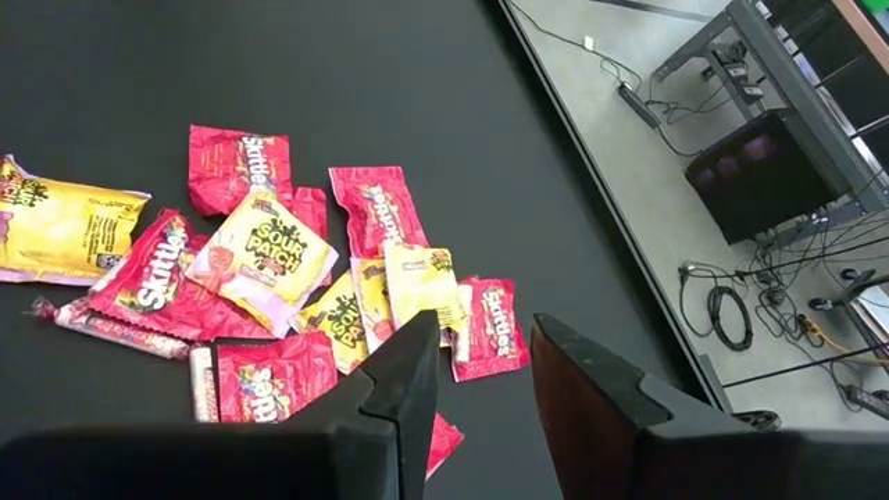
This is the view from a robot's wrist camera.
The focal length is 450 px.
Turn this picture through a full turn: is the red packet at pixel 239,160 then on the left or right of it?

left

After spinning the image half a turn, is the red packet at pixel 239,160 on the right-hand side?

yes

